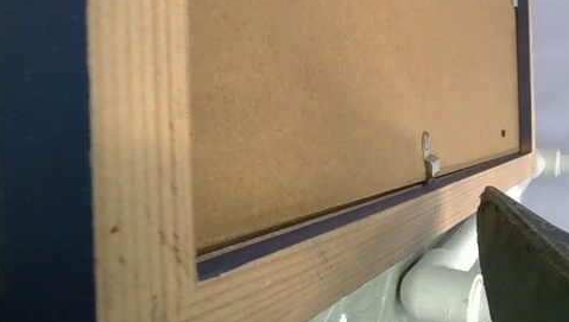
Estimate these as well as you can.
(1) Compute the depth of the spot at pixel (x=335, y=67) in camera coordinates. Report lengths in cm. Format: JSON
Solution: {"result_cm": 18.1}
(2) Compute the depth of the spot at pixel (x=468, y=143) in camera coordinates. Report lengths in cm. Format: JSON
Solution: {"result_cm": 28.1}
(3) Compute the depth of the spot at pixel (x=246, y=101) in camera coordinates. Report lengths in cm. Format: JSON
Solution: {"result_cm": 14.6}
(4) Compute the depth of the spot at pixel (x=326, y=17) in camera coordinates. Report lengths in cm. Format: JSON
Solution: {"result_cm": 17.6}
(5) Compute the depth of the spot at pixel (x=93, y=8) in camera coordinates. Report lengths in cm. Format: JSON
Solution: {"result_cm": 7.7}
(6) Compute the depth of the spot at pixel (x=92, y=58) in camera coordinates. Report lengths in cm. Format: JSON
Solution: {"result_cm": 7.7}
